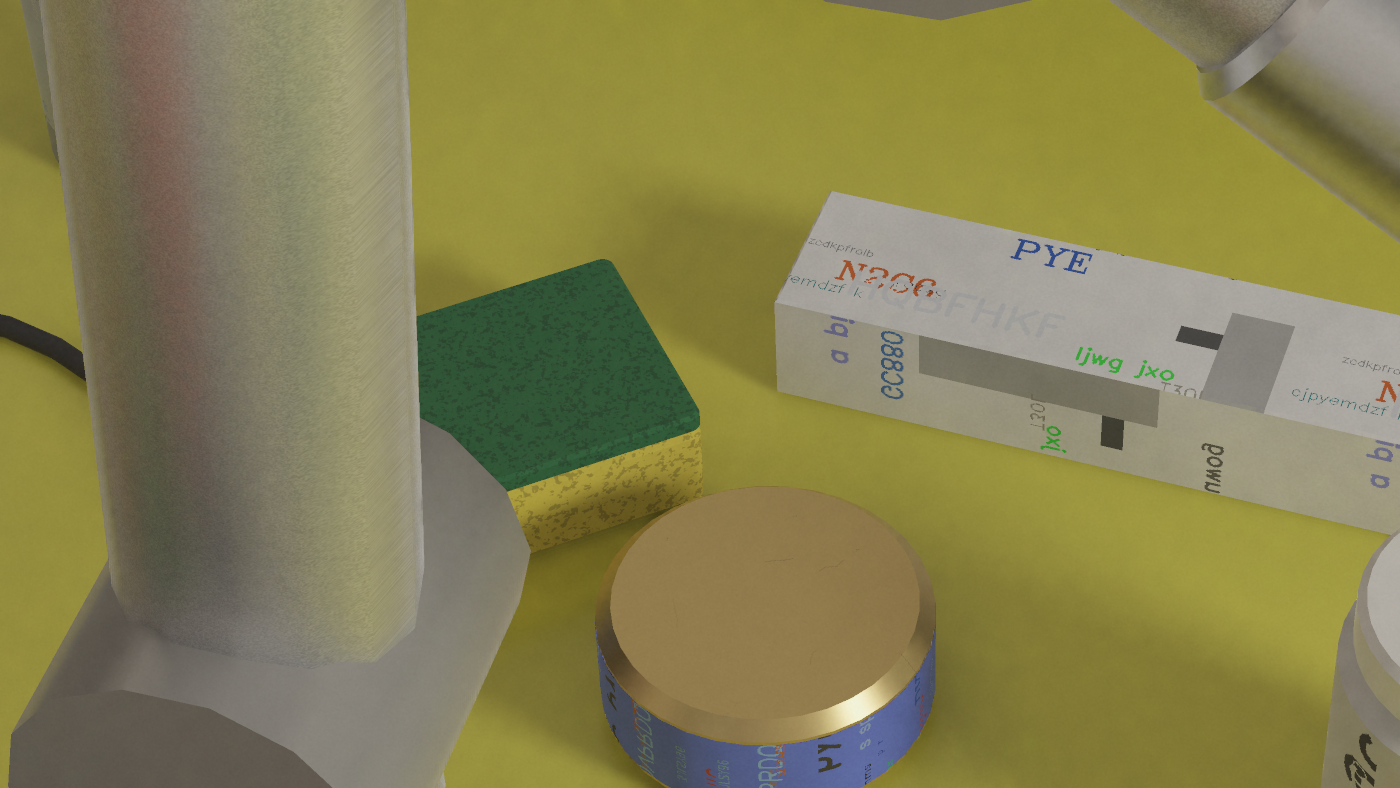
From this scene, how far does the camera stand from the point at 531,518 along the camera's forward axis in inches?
39.67

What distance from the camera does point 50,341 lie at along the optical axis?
3.523 feet

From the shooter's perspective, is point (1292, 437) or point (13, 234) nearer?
point (1292, 437)

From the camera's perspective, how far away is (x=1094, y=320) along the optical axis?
1.022 metres

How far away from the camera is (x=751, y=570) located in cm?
96.5

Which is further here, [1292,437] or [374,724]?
[1292,437]

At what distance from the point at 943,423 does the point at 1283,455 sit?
3.71 inches

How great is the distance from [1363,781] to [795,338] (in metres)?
0.233

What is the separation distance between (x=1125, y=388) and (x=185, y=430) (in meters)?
0.377

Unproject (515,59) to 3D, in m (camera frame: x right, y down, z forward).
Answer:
(-0.055, -0.101, 1.160)

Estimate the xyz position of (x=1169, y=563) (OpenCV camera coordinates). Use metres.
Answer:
(0.123, 0.044, 1.009)

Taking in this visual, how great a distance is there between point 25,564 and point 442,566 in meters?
0.283

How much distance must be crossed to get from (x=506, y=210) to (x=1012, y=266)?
0.160 m

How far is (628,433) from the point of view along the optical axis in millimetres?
1003

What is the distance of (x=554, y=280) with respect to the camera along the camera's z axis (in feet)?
3.427

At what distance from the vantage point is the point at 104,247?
667 mm

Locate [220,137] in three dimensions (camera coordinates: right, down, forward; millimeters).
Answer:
(-79, -42, 637)

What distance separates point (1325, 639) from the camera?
0.988m

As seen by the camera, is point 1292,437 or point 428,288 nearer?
point 1292,437

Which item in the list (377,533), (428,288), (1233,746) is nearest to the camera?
(377,533)

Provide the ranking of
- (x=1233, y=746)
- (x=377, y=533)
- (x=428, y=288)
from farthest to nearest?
(x=428, y=288) → (x=1233, y=746) → (x=377, y=533)

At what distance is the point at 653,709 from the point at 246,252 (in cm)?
30.7

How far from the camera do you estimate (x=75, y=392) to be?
3.504 feet
